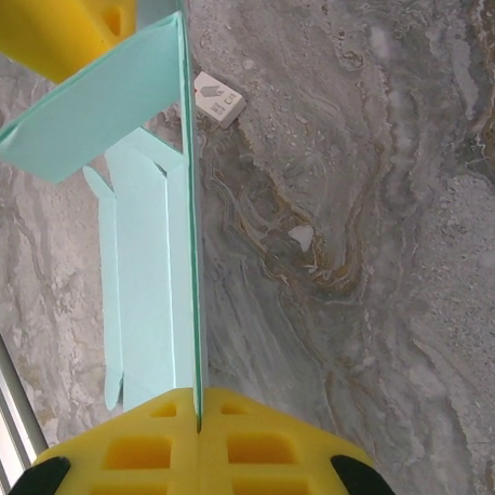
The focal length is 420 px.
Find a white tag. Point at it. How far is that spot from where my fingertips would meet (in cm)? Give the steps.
Where the fingertips would meet: at (199, 409), depth ≈ 9.3 cm
White tag: at (217, 98), depth ≈ 38.4 cm
Ahead = object depth - fingertip depth = 38.4 - 9.3 = 29.1 cm
Right of the fingertips ≈ 2.0 cm
Down from the fingertips ≈ -17.3 cm
Distance = √(ahead² + right² + down²) = √(29.1² + 2.0² + (-17.3)²) = 33.9 cm
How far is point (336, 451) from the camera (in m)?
0.065
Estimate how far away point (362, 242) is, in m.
0.319
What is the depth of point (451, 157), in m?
0.310
